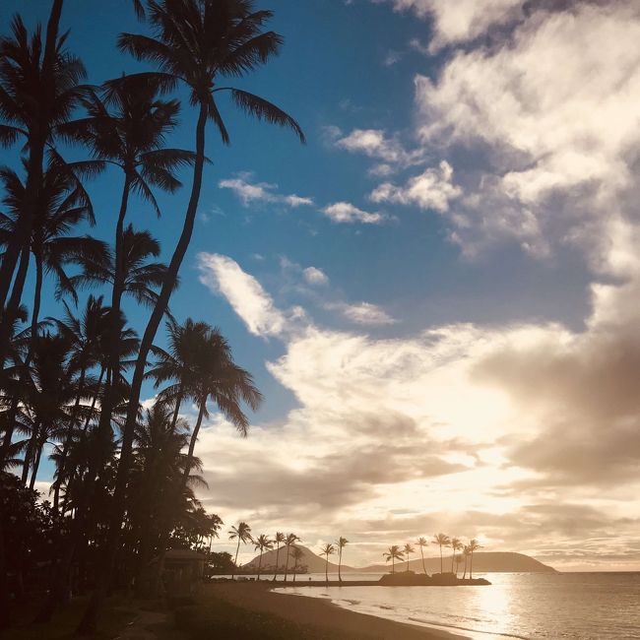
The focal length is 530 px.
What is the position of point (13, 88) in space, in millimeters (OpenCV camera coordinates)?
(-10108, -7642, 17594)

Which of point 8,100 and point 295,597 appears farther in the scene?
point 295,597

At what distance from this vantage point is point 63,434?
36031 mm

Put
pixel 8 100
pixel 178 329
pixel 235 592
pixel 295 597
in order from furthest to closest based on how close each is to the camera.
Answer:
pixel 295 597
pixel 235 592
pixel 178 329
pixel 8 100

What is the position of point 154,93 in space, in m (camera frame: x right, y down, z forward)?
(-5.87, -8.02, 18.88)

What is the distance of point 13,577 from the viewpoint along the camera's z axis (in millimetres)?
28391

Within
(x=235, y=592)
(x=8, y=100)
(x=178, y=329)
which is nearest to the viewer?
(x=8, y=100)

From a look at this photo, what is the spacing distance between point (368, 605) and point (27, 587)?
4074cm

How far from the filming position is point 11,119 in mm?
17859

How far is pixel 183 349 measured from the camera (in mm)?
35250

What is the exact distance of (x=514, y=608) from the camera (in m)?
64.6

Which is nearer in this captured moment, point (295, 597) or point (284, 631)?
point (284, 631)

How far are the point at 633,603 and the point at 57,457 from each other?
76.2m

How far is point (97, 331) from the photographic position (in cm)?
2959

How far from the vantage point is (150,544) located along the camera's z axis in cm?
3812

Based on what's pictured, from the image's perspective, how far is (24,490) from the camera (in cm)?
2475

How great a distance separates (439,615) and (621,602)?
4120 centimetres

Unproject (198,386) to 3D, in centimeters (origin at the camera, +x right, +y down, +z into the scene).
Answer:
(-820, 448, 3600)

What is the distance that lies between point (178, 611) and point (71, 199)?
17194 mm

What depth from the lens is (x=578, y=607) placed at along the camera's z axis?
211 feet

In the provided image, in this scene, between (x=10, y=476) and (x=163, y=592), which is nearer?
(x=10, y=476)

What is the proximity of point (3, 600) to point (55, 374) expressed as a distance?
738 inches

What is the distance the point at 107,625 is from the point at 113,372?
28.7ft
